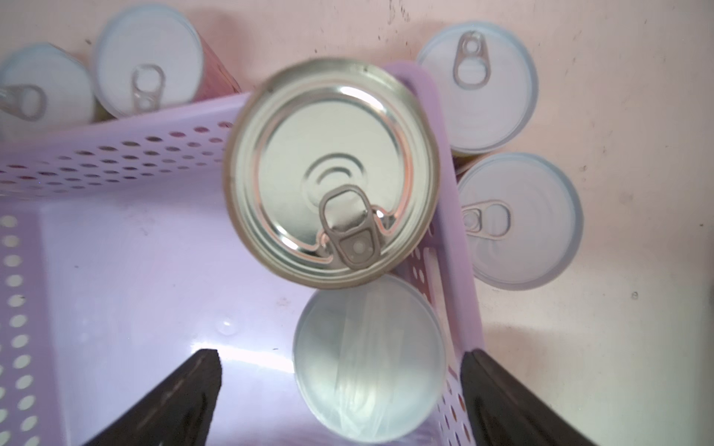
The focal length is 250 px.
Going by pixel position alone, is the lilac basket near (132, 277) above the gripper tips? yes
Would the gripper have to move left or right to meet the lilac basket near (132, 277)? left
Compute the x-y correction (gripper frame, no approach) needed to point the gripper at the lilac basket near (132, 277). 7.3 inches left, then 1.9 inches down
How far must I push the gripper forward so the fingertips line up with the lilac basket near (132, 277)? about 4.3 inches
